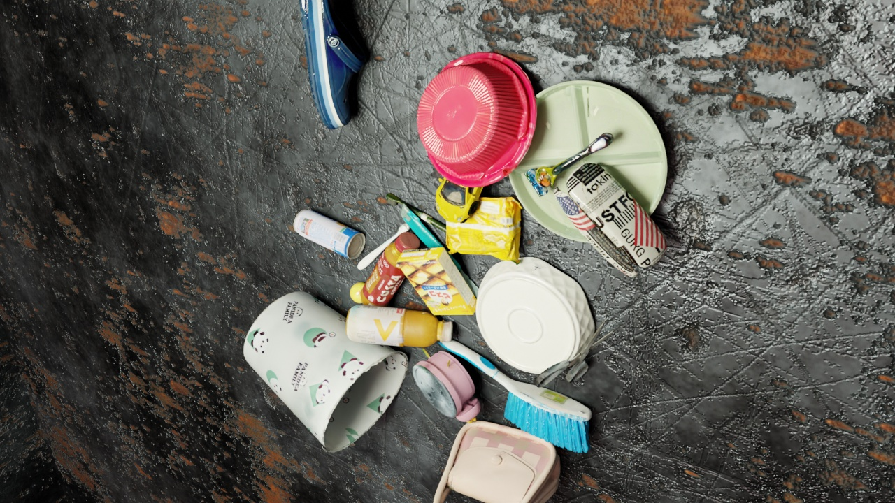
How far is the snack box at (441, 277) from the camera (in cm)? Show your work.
Opposite edges: (415, 249), (463, 315)
Actual size parallel to the image plane ≈ 13.9 cm
Size in the image = √((463 - 415)² + (315 - 249)²) = 82 px
Focal length ≈ 640 px
Depth = focal length · actual size / size in the image = 640 · 13.9 / 82 = 108.5 cm
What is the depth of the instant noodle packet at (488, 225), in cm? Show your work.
Opposite edges: (445, 231), (520, 231)
Actual size parallel to the image plane ≈ 11.8 cm
Size in the image = 520 - 445 = 75 px
Depth = focal length · actual size / size in the image = 640 · 11.8 / 75 = 100.7 cm
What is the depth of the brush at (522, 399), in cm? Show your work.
Opposite edges: (440, 343), (590, 418)
Actual size parallel to the image plane ≈ 29.4 cm
Size in the image = √((590 - 440)² + (418 - 343)²) = 168 px
Depth = focal length · actual size / size in the image = 640 · 29.4 / 168 = 112.0 cm
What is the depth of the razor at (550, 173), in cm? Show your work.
Opposite edges: (534, 189), (609, 133)
Actual size parallel to the image plane ≈ 12.7 cm
Size in the image = √((609 - 534)² + (189 - 133)²) = 94 px
Depth = focal length · actual size / size in the image = 640 · 12.7 / 94 = 86.5 cm
